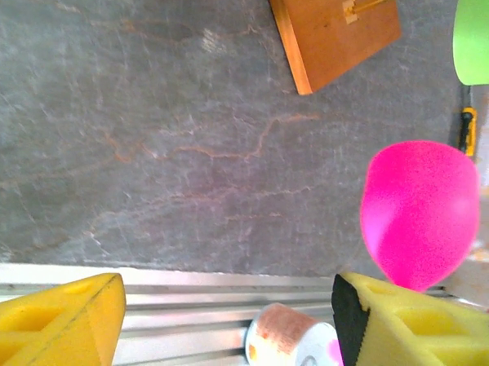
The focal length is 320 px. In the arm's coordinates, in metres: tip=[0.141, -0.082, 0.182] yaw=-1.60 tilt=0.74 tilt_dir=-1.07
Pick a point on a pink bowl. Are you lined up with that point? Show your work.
Pink bowl: pixel (420, 215)
Where the gripper would land if lowered vertically: (80, 200)
Offset right in the picture: about 0.182 m
Offset up in the picture: about -0.012 m
Picture right, in the arm's axes = (cos(yaw), sin(yaw)) = (cos(-1.60), sin(-1.60)) = (-0.029, -1.000)
Picture up, in the arm's axes = (-sin(yaw), cos(yaw)) = (1.000, -0.029)
Move = offset right * picture right + offset up * picture up = 0.182 * (-0.029, -1.000) + (-0.012) * (1.000, -0.029) = (-0.017, -0.182) m
Target = tip + move = (0.141, -0.082) + (-0.017, -0.182) = (0.124, -0.264) m
Length of the move = sqrt((-0.017)^2 + (-0.182)^2) = 0.183 m
Lined up (within 0.02 m)? 0.183 >= 0.02, so no
